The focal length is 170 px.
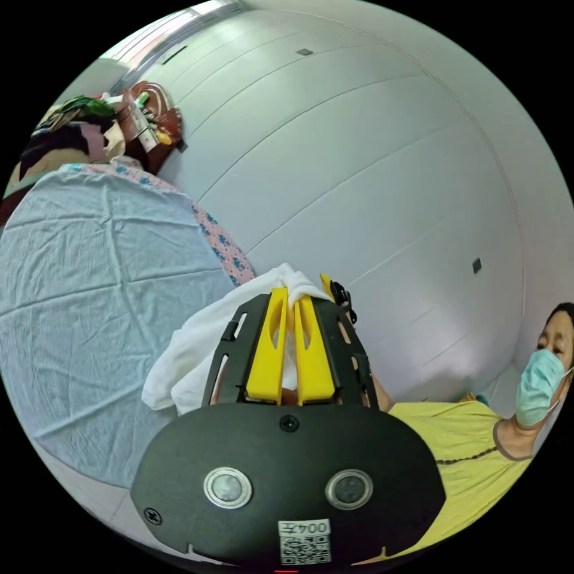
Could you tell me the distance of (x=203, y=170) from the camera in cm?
121.0

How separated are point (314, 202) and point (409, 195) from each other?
816mm

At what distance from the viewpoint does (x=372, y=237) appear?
4.068 ft

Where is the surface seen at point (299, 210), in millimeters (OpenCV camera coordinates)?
(82, -648, 1255)

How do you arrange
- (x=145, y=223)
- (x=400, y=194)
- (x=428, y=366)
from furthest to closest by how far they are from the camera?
1. (x=428, y=366)
2. (x=400, y=194)
3. (x=145, y=223)

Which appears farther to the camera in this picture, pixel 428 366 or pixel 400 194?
pixel 428 366

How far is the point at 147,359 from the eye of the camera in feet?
1.347

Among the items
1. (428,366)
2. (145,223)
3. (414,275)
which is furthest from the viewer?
(428,366)

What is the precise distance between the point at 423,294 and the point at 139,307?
204.7cm

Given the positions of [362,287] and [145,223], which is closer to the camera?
[145,223]

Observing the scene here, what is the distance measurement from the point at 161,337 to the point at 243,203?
1.217m

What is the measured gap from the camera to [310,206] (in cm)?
122.9

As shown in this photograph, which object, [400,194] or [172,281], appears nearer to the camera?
[172,281]

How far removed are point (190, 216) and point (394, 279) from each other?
174.4 cm

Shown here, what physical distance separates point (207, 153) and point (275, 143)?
655 millimetres

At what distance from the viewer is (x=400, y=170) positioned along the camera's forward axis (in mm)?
972

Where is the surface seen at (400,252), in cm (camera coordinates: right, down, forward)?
(96.1, -34.3, 123.9)

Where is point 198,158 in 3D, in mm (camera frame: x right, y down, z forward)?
(-862, -1271, 1169)

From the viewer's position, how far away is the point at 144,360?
15.79 inches

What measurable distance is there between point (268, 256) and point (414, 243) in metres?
1.291

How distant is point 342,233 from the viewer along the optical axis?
1272 millimetres

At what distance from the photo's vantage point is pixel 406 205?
3.550 feet

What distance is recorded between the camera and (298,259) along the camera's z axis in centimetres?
140.3
